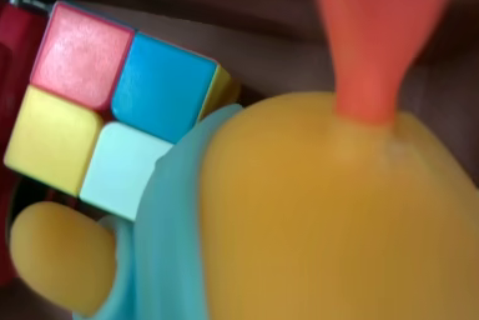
Operator: what is distance of the cube at [56, 129] to the camera
Answer in inches.
Robot: approx. 4.3 in
Operator: will need to grip the cube at [56, 129], how wide is it
Answer in inches.
Robot: approx. 0.9 in
